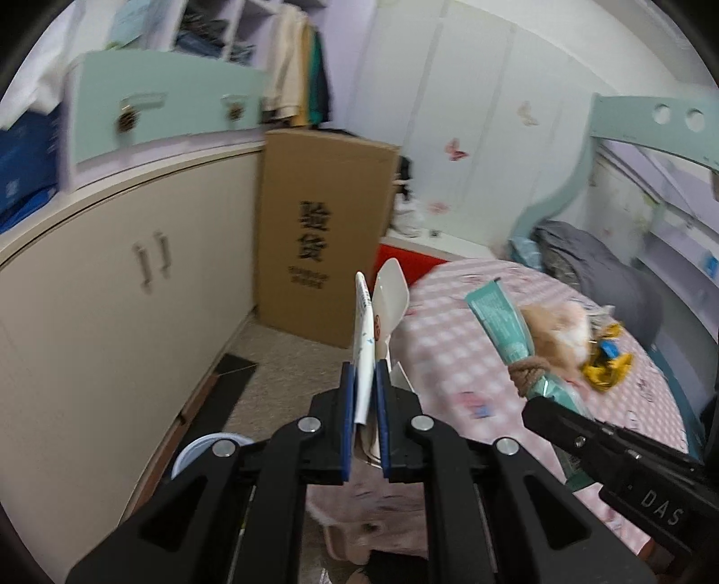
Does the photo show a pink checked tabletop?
Yes.

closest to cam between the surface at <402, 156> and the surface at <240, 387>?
The surface at <240, 387> is closer to the camera.

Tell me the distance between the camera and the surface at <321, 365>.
It's about 109.5 centimetres away.

